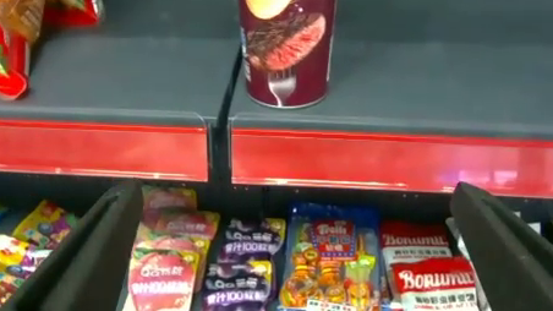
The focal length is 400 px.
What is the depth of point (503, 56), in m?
0.351
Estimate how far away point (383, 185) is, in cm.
28.7
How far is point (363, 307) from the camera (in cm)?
59.5
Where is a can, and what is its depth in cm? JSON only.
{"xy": [288, 11], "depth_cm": 24.9}
